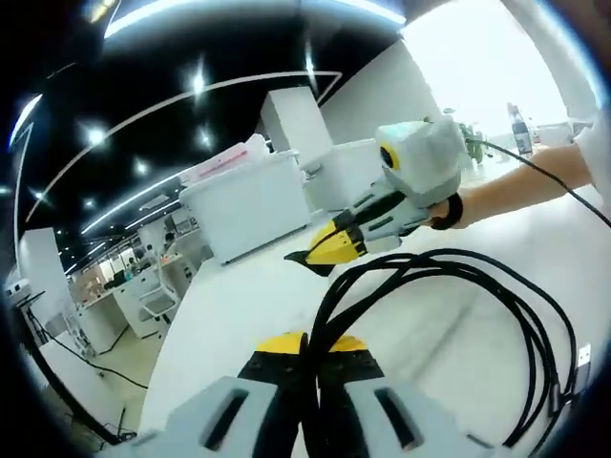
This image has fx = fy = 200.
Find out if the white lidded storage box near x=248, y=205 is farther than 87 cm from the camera no
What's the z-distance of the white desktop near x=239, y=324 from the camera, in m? ~0.236 m
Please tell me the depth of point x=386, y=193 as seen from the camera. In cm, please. ~19.9 cm
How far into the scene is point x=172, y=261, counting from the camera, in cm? ~198.2 cm
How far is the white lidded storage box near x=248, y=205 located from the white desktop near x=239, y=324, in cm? ~44.5 cm
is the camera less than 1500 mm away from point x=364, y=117 no
